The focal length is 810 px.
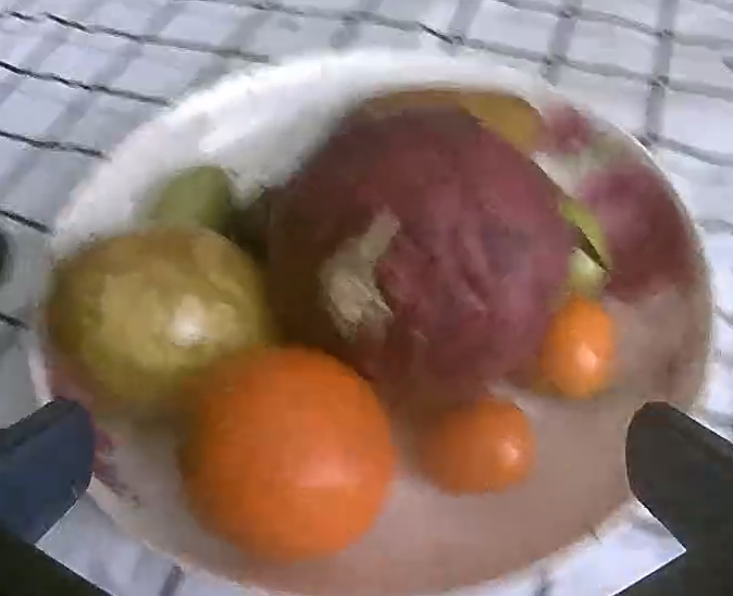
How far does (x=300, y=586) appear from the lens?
0.179 metres

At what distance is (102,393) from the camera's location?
0.663 ft

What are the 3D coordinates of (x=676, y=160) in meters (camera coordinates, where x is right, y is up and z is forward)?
(0.121, 0.051, 0.297)

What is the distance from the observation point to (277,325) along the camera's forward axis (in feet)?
0.692

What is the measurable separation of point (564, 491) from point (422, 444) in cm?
4.1

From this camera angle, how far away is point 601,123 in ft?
0.868

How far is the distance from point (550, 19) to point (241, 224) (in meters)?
0.193

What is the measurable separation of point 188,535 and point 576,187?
169 mm

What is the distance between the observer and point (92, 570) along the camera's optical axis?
21.3cm

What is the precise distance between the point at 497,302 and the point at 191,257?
0.259 ft

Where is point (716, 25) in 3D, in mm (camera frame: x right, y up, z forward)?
(169, 128, 351)

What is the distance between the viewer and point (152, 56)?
0.353 m

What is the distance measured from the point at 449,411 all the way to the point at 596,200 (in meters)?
0.100

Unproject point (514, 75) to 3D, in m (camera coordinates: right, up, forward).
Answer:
(0.054, 0.079, 0.283)

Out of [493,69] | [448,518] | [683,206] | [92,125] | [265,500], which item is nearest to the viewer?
[265,500]

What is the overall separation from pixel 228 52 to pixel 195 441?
0.222m

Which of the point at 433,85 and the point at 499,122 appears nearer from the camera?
the point at 499,122

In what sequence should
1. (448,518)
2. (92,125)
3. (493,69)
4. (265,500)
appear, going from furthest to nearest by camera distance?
(92,125) → (493,69) → (448,518) → (265,500)

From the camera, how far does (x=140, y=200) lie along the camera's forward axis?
0.268 meters

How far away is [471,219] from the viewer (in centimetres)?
18.0

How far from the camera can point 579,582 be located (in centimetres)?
20.4

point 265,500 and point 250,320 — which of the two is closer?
point 265,500

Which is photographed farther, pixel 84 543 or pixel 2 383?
pixel 2 383
